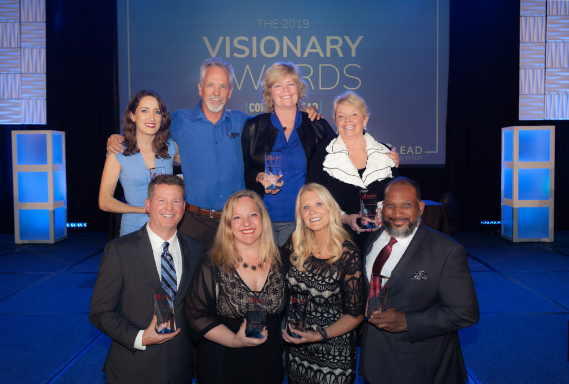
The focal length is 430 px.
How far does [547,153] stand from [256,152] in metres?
6.43

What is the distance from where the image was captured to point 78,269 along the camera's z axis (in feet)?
18.8

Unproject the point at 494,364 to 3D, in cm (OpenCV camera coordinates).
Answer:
(154, 127, 313)

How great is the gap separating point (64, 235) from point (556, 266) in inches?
318

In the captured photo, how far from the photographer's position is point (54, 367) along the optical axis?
10.2ft

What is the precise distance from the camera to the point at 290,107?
297 centimetres

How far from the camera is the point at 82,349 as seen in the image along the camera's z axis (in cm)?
340

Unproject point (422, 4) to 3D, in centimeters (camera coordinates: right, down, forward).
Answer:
(232, -317, 718)

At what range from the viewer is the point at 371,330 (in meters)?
2.01

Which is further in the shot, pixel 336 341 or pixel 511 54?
pixel 511 54

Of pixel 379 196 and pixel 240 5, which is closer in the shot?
pixel 379 196

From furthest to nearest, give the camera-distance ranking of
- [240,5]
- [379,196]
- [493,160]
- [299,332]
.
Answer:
[493,160] > [240,5] > [379,196] > [299,332]

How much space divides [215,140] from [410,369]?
193 cm

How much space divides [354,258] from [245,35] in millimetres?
5959

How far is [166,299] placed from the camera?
5.51 ft

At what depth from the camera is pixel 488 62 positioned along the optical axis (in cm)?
819

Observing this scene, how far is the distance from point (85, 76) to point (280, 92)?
6731 millimetres

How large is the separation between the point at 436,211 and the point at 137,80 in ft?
17.2

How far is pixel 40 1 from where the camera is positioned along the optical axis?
8.13 m

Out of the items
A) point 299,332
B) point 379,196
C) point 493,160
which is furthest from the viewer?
point 493,160

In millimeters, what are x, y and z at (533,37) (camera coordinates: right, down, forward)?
(4738, -2949, 8117)

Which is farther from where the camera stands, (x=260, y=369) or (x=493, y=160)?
(x=493, y=160)

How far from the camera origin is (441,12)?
283 inches
